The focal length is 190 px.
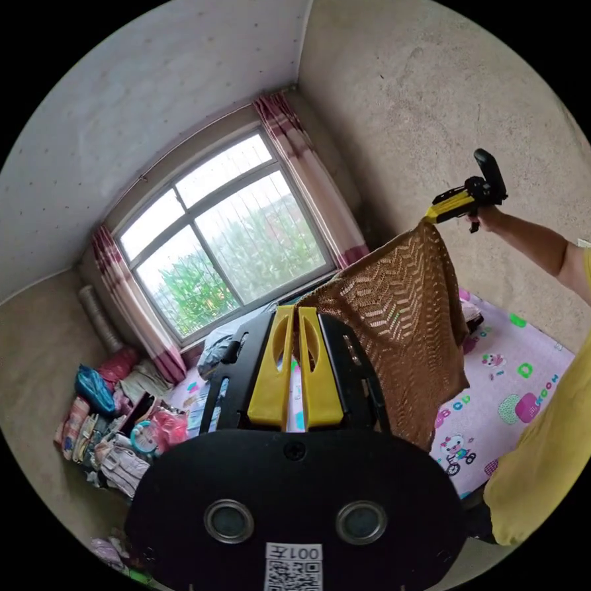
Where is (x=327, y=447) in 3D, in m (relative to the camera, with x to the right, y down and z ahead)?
(0.009, 0.045, 0.044)

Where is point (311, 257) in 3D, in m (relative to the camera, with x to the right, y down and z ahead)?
(0.193, -0.465, 2.266)

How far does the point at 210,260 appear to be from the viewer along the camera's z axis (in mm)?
2215

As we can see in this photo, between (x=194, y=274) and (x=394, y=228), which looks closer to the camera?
(x=394, y=228)

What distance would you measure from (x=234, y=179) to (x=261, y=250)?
961 mm

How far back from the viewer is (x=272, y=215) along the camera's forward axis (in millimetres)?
2129

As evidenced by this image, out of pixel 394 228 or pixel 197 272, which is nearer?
pixel 394 228

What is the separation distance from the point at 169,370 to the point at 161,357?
0.217 metres

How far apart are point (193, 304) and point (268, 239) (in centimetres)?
135.8

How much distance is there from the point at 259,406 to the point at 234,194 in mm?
2454

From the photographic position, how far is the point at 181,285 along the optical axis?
2.300 m

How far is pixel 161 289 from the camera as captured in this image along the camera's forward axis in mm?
2292

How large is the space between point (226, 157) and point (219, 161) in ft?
0.325

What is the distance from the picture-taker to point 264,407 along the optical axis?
0.205 ft

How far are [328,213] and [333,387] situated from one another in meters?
2.017

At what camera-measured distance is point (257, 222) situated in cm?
214.1

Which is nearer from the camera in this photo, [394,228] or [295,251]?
[394,228]

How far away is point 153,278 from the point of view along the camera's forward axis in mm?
2236

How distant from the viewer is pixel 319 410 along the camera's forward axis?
62mm

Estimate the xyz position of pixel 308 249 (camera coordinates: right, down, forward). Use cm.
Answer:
(15.1, -56.0, 224.5)

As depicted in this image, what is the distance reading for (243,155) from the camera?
188.4 cm
